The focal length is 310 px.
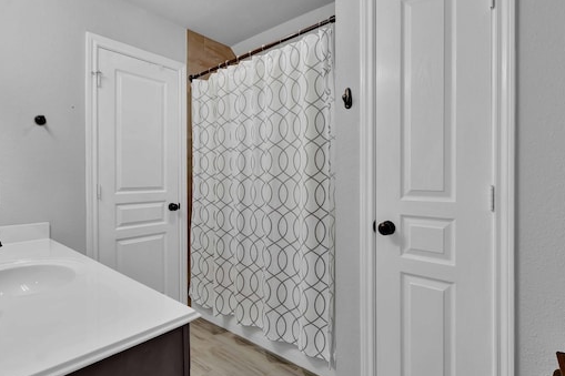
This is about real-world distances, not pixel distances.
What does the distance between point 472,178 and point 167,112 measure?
2099 mm

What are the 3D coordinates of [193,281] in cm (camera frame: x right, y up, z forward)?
(-73, -76, 255)

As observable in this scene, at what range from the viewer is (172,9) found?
7.48 feet

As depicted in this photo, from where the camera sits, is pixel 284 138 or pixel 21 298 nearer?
pixel 21 298

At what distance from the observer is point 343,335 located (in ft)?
5.20

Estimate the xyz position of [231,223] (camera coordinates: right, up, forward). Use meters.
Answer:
(-0.37, -0.26, 2.27)

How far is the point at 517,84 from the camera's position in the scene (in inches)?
44.4

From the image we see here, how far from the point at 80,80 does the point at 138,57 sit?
444mm

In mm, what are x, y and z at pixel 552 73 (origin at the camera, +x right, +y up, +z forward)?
(905, 384, 1065)

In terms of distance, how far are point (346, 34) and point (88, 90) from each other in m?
1.63

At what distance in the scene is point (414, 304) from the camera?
1.37 m

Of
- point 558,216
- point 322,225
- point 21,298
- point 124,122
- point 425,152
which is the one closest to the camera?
point 21,298

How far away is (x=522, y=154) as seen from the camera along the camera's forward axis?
1122 millimetres

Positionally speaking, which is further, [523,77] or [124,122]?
[124,122]

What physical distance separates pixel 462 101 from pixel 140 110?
2027mm

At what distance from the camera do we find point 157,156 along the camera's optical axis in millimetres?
2364

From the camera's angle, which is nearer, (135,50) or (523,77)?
(523,77)

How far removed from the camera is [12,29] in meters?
1.71

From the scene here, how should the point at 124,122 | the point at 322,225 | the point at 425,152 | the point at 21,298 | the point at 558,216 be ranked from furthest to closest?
the point at 124,122
the point at 322,225
the point at 425,152
the point at 558,216
the point at 21,298

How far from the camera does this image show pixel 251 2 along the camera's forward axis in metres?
2.22

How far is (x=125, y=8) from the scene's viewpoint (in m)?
2.19

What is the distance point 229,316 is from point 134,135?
151cm

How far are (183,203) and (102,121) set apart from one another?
0.84m
